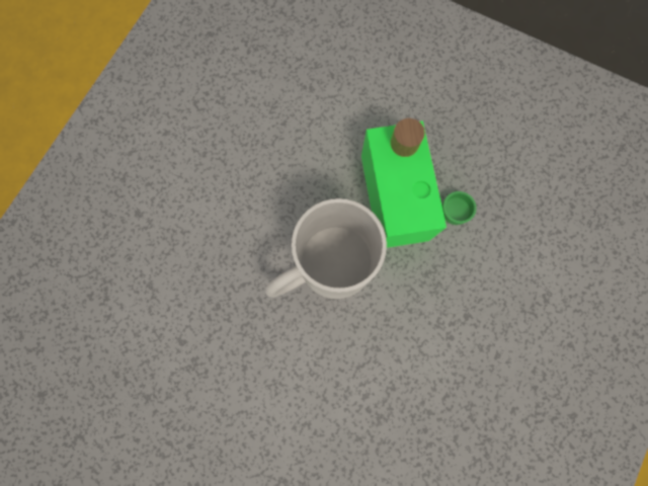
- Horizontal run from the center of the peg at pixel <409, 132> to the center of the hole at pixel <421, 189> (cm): 5
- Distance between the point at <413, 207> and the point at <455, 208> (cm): 9
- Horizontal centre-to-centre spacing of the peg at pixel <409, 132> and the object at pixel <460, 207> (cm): 8
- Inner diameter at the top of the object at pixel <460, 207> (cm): 3
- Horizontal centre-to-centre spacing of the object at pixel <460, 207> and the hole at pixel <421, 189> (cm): 5
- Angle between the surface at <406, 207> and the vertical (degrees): 90
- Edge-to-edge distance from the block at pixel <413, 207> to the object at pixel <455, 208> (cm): 2
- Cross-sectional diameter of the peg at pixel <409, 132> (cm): 3
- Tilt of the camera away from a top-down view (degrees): 11
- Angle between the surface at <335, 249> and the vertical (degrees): 90
